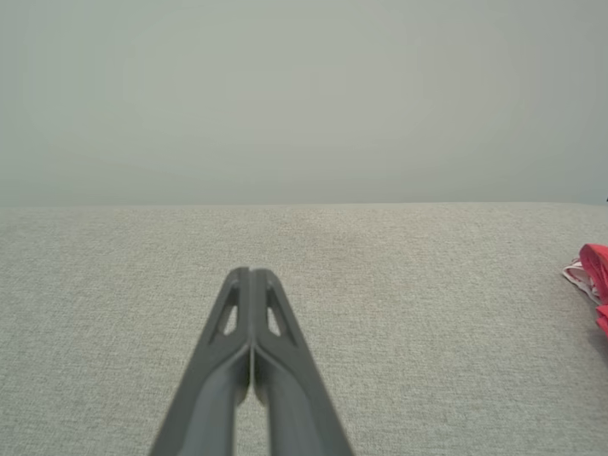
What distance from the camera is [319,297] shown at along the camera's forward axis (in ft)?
1.032

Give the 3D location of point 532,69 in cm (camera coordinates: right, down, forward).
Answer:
(28.5, -20.0, 58.0)

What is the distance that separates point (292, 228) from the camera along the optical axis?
0.415 m

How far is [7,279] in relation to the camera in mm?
322

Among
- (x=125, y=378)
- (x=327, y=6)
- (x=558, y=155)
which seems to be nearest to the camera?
(x=125, y=378)

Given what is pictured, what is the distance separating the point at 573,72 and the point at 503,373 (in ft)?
1.568

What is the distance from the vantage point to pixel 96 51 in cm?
58.6

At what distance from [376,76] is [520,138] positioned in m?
0.217

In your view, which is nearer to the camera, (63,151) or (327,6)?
(327,6)

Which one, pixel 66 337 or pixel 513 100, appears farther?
pixel 513 100

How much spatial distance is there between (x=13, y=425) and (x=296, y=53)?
0.530 m

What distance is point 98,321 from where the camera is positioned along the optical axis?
0.282 meters

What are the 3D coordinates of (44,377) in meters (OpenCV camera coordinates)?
(-0.162, 0.094, 0.238)

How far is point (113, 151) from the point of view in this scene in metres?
0.668

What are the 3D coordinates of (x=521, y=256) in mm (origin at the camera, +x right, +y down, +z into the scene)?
(177, 24, 376)

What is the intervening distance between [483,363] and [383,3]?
0.454 meters

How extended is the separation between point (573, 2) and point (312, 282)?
481 mm

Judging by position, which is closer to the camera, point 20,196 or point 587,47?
point 587,47

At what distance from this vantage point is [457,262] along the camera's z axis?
365 mm

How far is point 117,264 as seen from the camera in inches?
13.62

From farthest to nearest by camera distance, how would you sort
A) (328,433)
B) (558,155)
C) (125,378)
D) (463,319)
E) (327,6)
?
(558,155) → (327,6) → (463,319) → (125,378) → (328,433)

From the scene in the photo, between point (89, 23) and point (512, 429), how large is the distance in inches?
26.27

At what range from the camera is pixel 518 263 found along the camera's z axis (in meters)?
0.366
